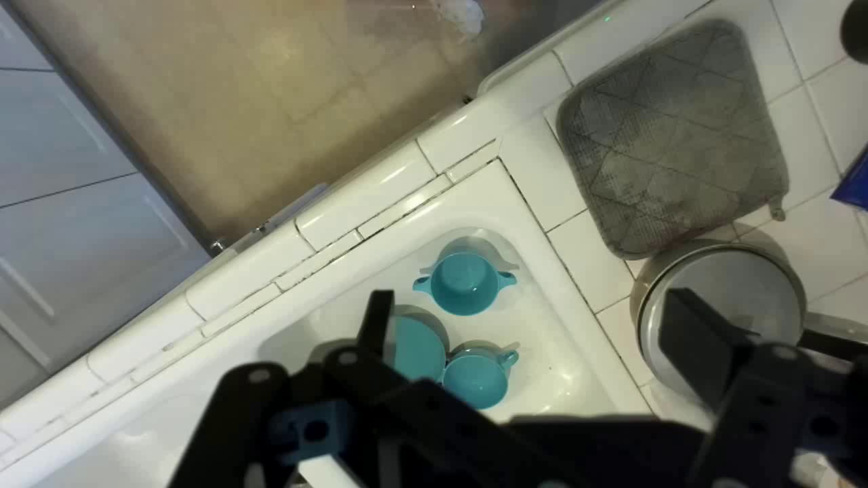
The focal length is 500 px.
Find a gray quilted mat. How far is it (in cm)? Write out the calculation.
Location: (674, 141)
Edge pixels: (573, 174), (767, 107)
Apparent size = √((767 − 573)² + (174 − 107)²) = 205 px
Physical size ≈ 19.3 cm
Depth = focal length × physical size / apparent size = 500 × 19.3 / 205 = 47.1 cm
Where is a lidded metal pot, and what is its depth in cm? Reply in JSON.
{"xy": [752, 287], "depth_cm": 47.3}
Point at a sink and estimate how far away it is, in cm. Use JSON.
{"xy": [498, 196], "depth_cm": 52.0}
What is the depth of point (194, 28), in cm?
139.5
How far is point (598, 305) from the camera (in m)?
0.56
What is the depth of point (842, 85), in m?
0.48
